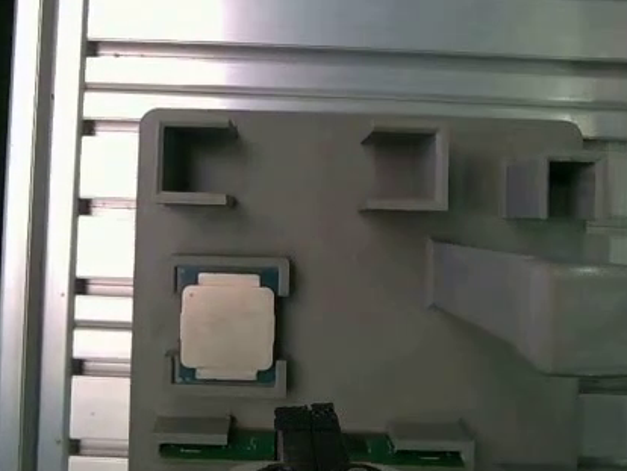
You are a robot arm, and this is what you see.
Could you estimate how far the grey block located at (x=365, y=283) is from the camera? 29.7 cm
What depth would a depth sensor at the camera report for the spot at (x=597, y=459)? 31.7 cm
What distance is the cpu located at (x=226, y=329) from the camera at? 27.9 cm
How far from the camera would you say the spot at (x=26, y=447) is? 29.7 cm
